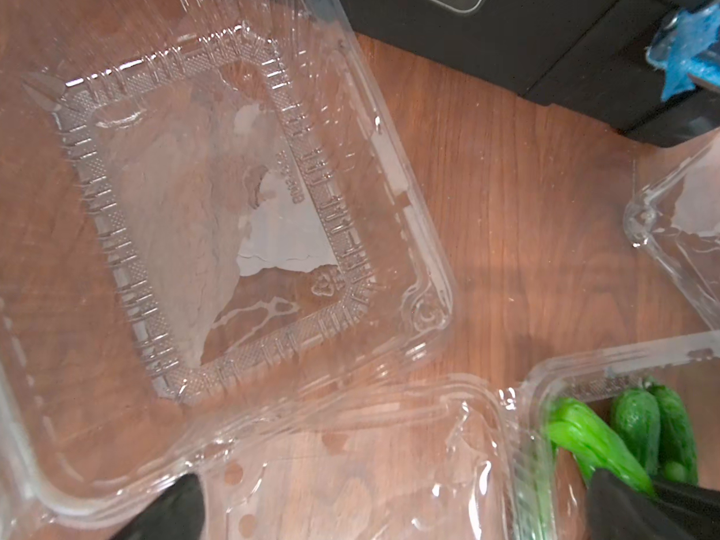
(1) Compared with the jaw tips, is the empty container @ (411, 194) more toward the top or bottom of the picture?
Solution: top
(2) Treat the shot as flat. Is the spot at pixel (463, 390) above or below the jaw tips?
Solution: above
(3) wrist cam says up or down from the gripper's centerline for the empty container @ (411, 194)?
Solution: up
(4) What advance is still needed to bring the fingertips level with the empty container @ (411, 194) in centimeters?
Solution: roughly 12.7 cm
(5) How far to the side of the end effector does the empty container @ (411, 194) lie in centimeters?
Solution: 0.5 cm to the right
